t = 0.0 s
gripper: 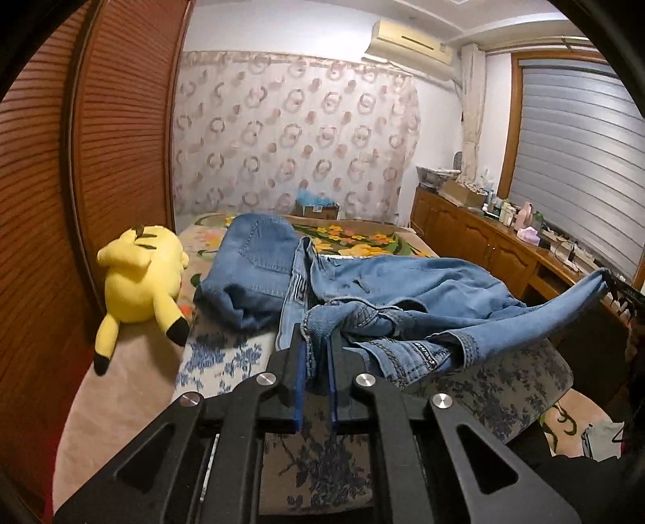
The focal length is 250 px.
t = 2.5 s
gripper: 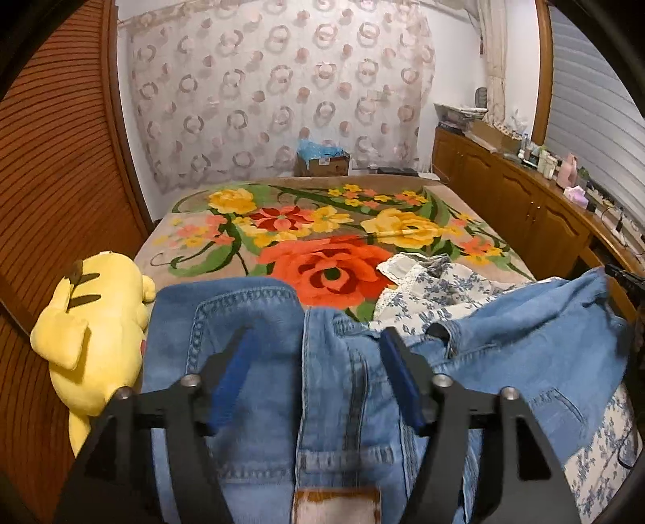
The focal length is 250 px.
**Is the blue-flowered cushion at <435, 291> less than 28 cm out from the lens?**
no

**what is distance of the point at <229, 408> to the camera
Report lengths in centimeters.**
7.4

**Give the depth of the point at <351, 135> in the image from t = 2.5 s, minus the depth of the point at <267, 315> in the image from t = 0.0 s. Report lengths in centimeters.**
131.4

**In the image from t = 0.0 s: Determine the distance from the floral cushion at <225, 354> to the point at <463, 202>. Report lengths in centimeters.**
198.4

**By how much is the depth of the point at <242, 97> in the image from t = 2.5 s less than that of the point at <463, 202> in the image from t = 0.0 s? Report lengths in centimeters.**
34.4

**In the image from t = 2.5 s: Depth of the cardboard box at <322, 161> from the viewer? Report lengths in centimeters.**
150.7

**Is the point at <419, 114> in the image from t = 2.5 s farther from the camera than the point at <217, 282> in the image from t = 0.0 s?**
yes

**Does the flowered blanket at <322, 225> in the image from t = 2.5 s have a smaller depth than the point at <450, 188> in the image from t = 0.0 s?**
yes

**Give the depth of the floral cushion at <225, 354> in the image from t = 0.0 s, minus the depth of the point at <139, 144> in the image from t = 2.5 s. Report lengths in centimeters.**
-108.8

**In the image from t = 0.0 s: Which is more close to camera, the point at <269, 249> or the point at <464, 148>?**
point at <269, 249>

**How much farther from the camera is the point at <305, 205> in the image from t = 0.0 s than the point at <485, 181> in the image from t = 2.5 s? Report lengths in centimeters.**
66.3

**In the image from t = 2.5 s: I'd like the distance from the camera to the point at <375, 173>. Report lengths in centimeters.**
175.7

